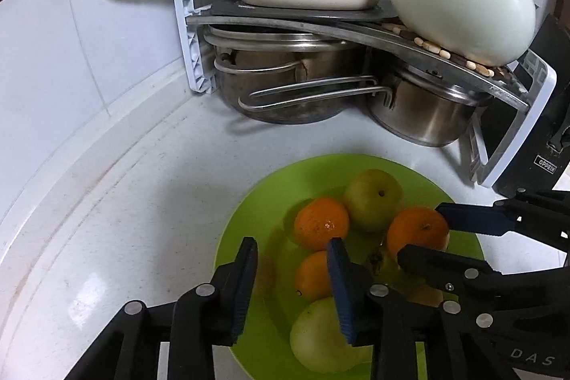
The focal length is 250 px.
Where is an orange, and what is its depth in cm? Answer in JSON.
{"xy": [320, 221], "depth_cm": 16.3}
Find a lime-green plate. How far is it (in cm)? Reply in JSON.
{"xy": [264, 216], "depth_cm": 19.4}
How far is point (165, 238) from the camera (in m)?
0.19
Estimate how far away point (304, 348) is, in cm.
11.0
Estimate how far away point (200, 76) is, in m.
0.30
